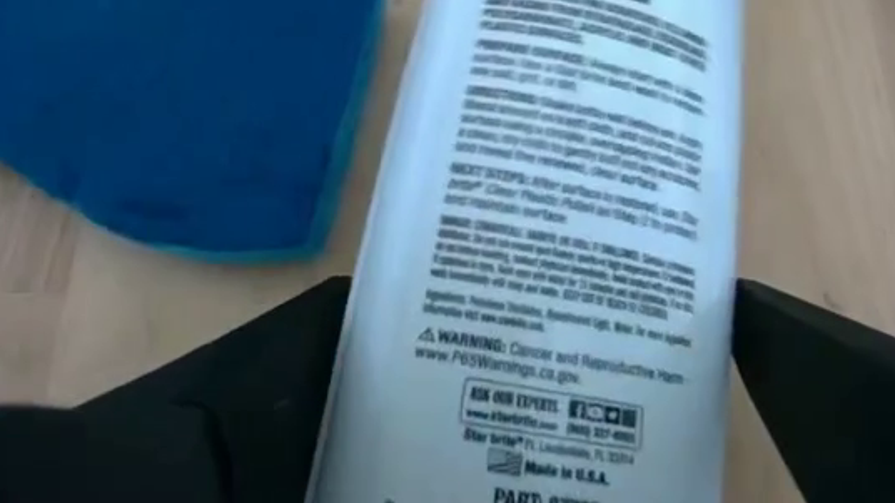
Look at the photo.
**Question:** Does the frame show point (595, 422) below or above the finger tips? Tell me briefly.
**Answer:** In the frame, point (595, 422) is below the finger tips.

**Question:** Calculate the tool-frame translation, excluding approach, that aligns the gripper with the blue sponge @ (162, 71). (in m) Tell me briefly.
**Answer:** You'd move 0.082 m left and 0.043 m up.

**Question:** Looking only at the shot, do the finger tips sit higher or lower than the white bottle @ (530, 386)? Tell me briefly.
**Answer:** In the shot, the finger tips appear higher than the white bottle @ (530, 386).

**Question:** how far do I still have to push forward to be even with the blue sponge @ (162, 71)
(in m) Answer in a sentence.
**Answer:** The forward offset of the blue sponge @ (162, 71) from the gripper's fingertips along the gripper's axis is 0.023 m.

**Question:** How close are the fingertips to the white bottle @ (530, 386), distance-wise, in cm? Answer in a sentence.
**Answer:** The distance from the fingertips to the white bottle @ (530, 386) is 3.3 cm.

